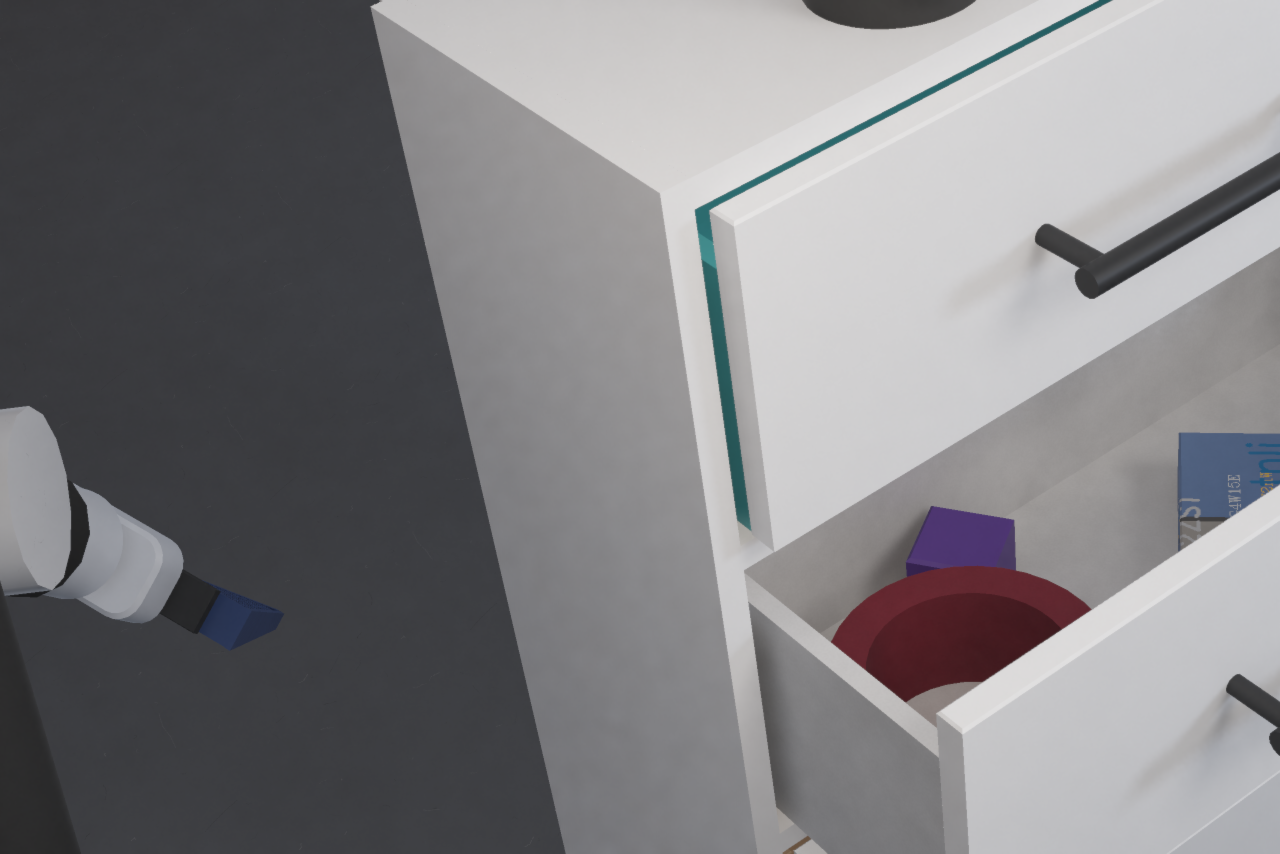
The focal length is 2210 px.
Which one is more distant from the lens: pixel 167,390 or pixel 1211,849?
A. pixel 167,390
B. pixel 1211,849
Answer: A
Is distance camera to pixel 654,320 smaller than 100 cm?
A. Yes
B. No
Answer: A
Camera-to-pixel 1260,839 range?
A. 318.2 cm
B. 181.8 cm
C. 103.9 cm
Answer: C
